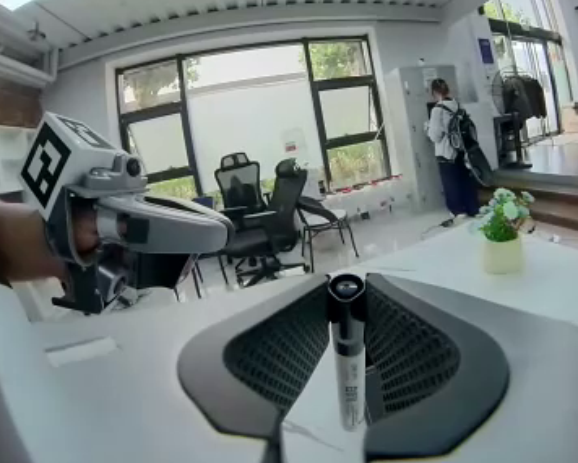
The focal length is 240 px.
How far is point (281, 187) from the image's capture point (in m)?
2.281

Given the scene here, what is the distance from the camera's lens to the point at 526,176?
2.016 m

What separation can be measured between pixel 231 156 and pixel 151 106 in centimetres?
139.0

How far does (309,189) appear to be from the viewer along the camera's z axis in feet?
9.027

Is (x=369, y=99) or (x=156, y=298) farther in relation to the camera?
(x=369, y=99)

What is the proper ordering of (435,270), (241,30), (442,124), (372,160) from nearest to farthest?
(435,270)
(442,124)
(241,30)
(372,160)

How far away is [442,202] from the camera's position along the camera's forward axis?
2.662 meters

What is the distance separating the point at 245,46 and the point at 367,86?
1.785 m

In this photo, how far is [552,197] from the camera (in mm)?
1624

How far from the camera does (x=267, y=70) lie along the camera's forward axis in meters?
2.778

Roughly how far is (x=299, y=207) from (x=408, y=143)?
5.049 ft

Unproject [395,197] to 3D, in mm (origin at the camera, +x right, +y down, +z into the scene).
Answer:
(1317, -385, 2861)

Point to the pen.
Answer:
(346, 359)

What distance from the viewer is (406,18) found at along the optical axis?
2.202 m

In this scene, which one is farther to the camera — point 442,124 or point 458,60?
point 458,60

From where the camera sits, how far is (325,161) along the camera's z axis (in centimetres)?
317.0

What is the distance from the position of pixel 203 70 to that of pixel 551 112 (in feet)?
22.501

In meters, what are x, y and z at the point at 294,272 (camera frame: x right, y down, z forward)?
(0.046, 0.363, 2.283)
